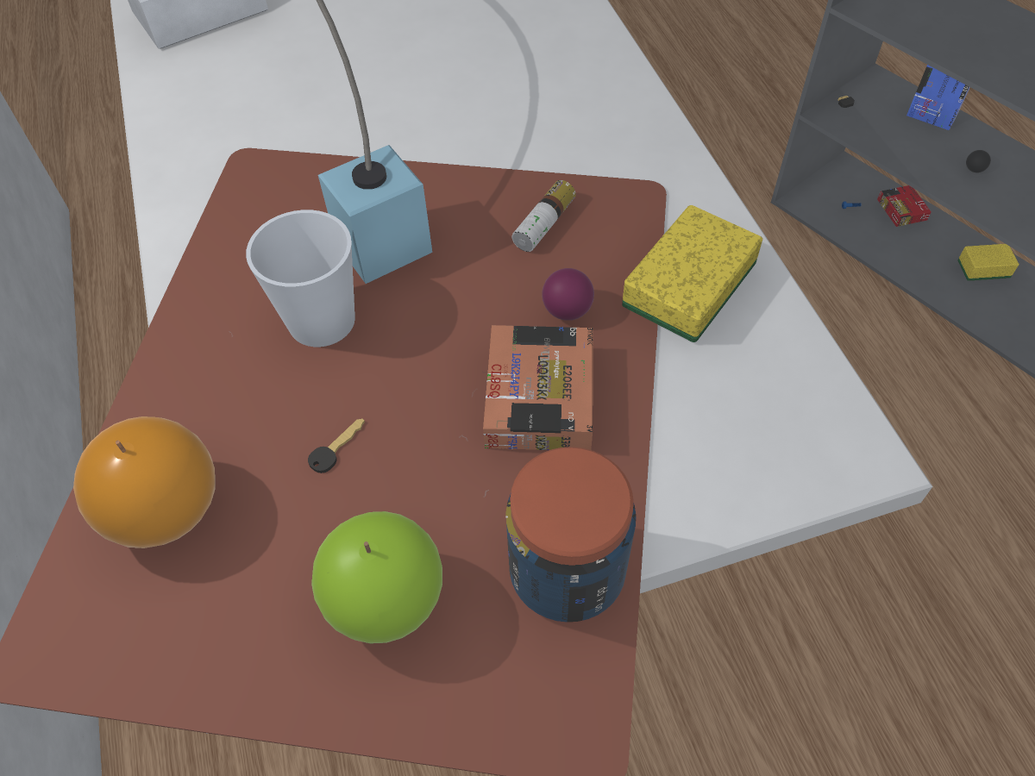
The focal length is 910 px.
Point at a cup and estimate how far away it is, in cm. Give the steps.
Location: (304, 259)
Endpoints: (278, 215), (349, 331)
Size in the image = √((349 − 278)² + (331 − 215)²) = 136 px
Physical size ≈ 9.9 cm
Distance from the camera = focal length × physical size ÷ size in the image = 910 × 9.9 ÷ 136 = 66.2 cm
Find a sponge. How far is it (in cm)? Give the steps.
Location: (691, 272)
Endpoints: (655, 244), (728, 299)
Size in the image = √((728 − 655)² + (299 − 244)²) = 91 px
Physical size ≈ 7.1 cm
Distance from the camera = focal length × physical size ÷ size in the image = 910 × 7.1 ÷ 91 = 71.0 cm
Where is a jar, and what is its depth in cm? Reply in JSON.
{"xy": [569, 533], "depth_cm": 49.4}
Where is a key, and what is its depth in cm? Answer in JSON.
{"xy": [329, 452], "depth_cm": 63.7}
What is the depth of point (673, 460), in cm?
63.5
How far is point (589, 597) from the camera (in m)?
0.533
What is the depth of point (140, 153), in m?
0.829
